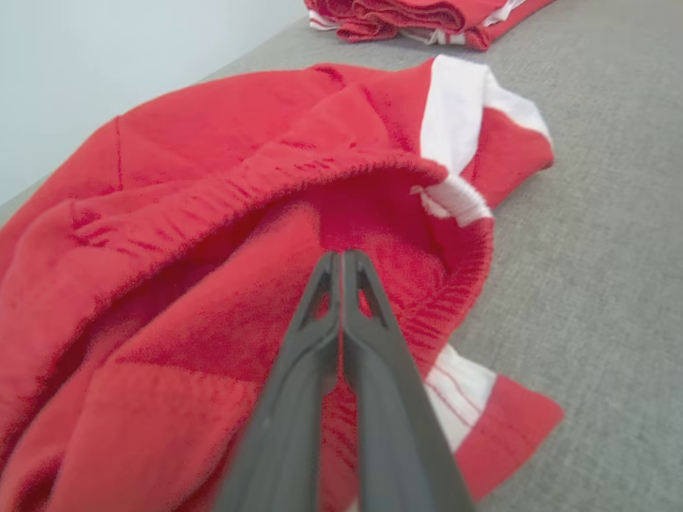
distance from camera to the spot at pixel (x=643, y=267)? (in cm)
Approximately 15.7 cm
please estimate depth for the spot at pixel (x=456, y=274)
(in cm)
Approximately 14.4 cm
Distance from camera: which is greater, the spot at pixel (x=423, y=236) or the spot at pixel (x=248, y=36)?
The spot at pixel (x=248, y=36)
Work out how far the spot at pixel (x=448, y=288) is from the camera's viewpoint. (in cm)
Approximately 14.0 cm
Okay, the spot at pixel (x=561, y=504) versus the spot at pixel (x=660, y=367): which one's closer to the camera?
The spot at pixel (x=561, y=504)
